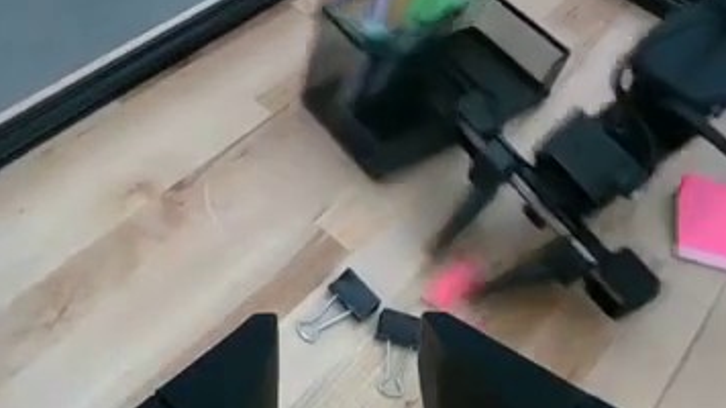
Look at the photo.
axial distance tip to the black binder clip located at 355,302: 312mm.
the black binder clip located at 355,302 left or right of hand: Right.
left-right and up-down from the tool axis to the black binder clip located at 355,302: Right: 31mm, down: 145mm.
